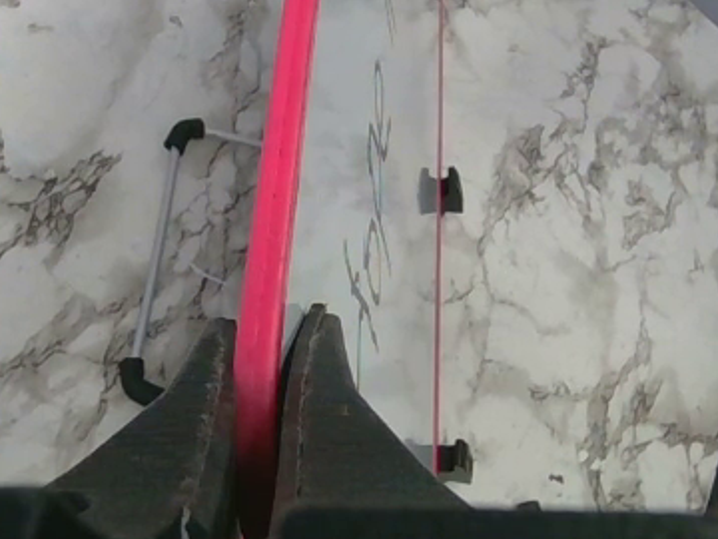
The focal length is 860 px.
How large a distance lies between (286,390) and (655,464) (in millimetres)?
451

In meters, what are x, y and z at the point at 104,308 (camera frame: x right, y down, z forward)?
(-0.115, 0.017, 0.383)

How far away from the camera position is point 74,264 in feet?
1.265

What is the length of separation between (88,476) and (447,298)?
418 millimetres

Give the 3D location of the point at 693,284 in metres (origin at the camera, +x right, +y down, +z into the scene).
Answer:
(0.229, 0.010, 0.607)

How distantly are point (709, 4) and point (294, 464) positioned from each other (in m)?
0.861

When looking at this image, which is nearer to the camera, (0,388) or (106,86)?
(0,388)

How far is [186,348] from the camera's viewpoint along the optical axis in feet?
1.293

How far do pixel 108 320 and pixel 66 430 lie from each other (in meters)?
0.053

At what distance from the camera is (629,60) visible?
69.6 cm

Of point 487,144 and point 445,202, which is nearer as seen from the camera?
point 445,202

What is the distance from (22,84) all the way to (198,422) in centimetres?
36.1

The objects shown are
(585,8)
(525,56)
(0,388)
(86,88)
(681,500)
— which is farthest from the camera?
(585,8)

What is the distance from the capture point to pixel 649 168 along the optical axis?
64.3 centimetres

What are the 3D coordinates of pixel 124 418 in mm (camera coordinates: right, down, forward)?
(-101, 63, 368)

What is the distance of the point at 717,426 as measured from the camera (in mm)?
556

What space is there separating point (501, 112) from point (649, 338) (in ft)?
0.576

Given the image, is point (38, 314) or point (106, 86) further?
point (106, 86)

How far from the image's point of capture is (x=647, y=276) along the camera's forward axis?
1.927 feet

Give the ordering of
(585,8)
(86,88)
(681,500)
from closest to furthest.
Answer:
(86,88), (681,500), (585,8)

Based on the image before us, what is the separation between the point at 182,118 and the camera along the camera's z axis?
0.449 meters

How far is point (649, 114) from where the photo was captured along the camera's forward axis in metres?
0.673

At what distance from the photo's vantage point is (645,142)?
65.5 cm
